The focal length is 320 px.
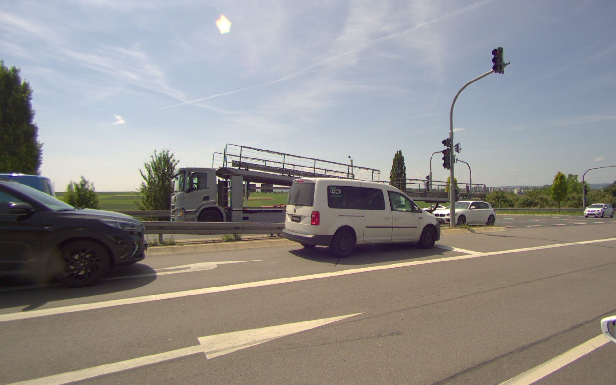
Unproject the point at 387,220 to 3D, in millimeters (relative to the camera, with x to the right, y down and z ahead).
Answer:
(2020, 653, 8243)

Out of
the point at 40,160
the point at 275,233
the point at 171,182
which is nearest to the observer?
the point at 275,233

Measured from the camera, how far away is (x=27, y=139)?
63.5 feet

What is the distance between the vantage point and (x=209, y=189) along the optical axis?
14.0m

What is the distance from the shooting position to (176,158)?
2587 cm

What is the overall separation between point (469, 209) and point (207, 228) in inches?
580

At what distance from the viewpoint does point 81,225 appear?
189 inches

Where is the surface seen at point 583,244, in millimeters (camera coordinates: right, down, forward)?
(8491, 1493, 9827)

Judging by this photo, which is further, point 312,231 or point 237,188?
point 237,188

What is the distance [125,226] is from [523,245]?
10.3 meters

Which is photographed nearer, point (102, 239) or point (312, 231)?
point (102, 239)

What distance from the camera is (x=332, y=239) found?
7279 mm

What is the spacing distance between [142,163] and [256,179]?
1247cm

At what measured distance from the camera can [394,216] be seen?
27.1ft

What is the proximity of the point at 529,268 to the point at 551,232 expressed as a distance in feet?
27.6

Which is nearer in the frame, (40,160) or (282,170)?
(282,170)

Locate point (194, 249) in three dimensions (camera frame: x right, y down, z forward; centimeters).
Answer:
(-287, 130, 781)

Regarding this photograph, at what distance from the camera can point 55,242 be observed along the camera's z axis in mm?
4773

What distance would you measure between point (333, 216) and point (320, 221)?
0.35 metres

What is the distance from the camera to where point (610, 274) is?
20.1ft

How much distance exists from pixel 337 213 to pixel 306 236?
0.91 m

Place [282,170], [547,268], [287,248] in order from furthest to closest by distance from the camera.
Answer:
[282,170] > [287,248] > [547,268]

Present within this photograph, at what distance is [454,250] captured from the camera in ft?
27.7
